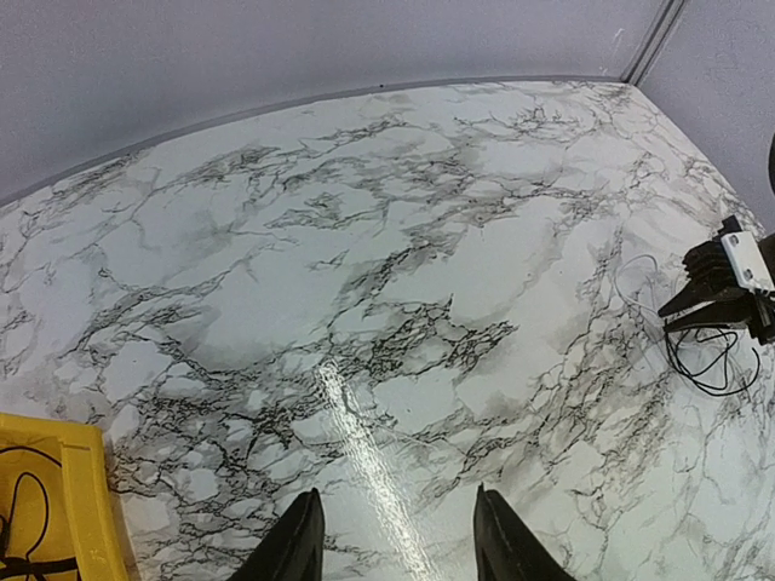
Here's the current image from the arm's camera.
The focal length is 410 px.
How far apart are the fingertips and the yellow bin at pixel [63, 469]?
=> 21.5 cm.
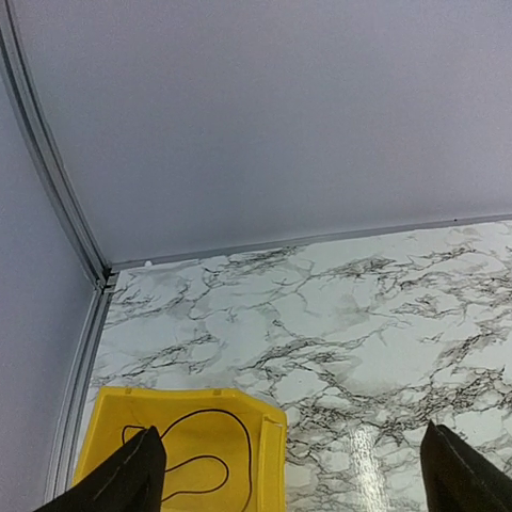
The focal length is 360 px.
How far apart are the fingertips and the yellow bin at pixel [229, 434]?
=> 28.2 cm.
